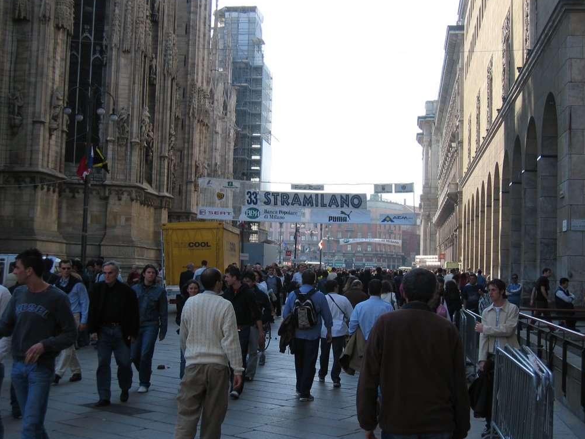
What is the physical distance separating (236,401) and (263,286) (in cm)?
497

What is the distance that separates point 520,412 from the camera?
620cm

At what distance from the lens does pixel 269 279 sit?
2389 cm

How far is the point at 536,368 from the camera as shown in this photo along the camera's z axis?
226 inches

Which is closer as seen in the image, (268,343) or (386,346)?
(386,346)

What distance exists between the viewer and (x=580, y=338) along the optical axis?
9.55 metres

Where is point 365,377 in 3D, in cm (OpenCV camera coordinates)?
(45, 96, 459)

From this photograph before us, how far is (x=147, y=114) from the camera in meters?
31.8

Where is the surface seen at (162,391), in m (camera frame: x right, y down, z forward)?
(-1.86, 2.46, 10.79)

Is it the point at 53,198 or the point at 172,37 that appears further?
the point at 172,37

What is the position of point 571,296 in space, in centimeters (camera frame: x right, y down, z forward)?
(592, 163, 1609)

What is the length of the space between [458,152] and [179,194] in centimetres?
2517

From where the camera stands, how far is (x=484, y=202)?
1622 inches

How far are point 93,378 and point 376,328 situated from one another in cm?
821

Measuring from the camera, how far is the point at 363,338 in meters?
9.80

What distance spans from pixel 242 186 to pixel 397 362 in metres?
29.4

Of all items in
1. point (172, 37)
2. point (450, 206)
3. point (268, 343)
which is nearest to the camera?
point (268, 343)

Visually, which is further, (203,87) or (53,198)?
(203,87)

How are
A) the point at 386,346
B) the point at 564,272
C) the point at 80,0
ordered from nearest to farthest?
the point at 386,346
the point at 564,272
the point at 80,0

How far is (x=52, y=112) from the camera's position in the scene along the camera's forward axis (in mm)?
26446

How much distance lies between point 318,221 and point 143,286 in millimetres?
21227

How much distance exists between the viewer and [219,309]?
21.6ft

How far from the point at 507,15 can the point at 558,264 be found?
1648 centimetres
